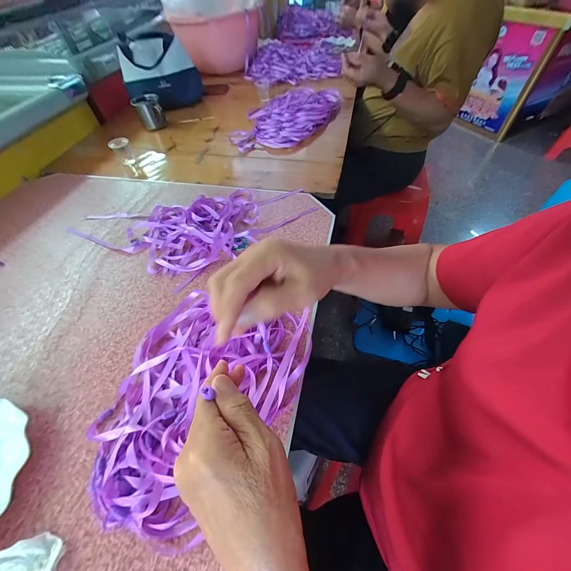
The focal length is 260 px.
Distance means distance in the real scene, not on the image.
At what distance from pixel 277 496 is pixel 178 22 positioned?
1.55 meters

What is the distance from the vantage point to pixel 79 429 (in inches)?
13.38

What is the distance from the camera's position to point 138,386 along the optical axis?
368 millimetres

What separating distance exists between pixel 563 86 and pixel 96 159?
235.6cm

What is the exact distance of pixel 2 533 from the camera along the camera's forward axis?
283 mm

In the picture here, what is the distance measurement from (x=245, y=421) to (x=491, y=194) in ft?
6.16

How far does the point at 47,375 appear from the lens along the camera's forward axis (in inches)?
15.11

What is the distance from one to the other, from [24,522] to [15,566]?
0.04 m

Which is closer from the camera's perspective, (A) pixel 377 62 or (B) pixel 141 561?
(B) pixel 141 561

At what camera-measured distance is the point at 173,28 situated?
3.611 ft

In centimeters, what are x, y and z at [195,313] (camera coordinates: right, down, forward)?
(-14.2, 4.3, 41.2)

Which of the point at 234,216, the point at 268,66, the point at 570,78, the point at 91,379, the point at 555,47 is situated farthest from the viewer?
the point at 570,78

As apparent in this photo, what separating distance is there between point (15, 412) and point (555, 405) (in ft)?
1.83

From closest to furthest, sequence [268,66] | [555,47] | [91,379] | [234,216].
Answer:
[91,379]
[234,216]
[268,66]
[555,47]

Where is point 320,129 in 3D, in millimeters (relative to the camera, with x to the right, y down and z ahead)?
(100, -439, 739)

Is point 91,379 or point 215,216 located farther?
point 215,216

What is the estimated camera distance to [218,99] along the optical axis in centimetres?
101.0

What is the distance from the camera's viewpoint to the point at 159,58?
0.86 m

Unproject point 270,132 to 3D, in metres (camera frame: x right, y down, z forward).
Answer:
(-0.042, -0.431, 0.737)

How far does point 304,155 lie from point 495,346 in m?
0.62

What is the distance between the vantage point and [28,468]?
0.32 meters

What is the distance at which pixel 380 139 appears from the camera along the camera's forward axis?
2.785 ft

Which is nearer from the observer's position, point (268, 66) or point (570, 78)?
point (268, 66)
